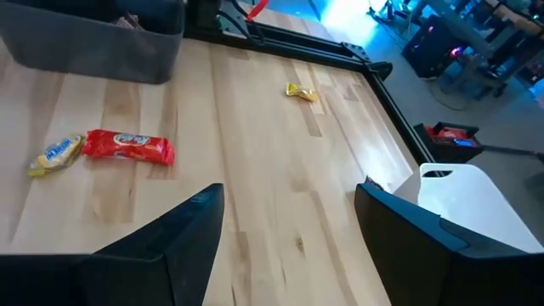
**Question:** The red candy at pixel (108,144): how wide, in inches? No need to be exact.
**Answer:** Around 1 inch

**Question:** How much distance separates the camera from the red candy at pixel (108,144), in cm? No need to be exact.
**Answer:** Around 28 centimetres

